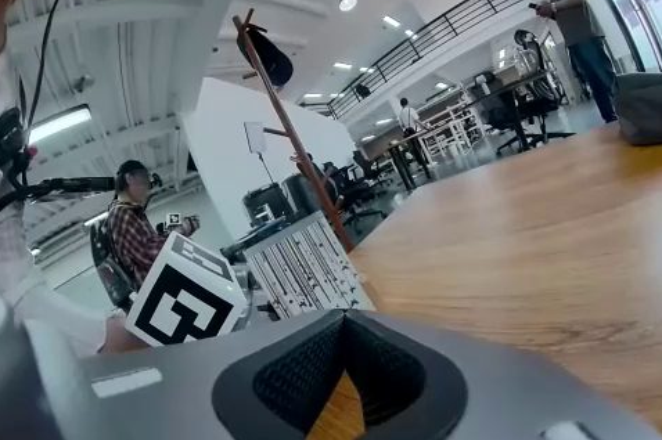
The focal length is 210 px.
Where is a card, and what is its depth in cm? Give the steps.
Location: (306, 256)
Edge pixels: (269, 300), (348, 257)
Span in the image = √((348 − 269)² + (300 − 257)²) = 90 px
Real span ≈ 9.0 cm
Depth = focal length × real span / span in the image = 210 × 9.0 / 90 = 21.0 cm
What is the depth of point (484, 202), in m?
0.374
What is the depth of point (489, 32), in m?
3.650
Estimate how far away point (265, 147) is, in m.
2.516
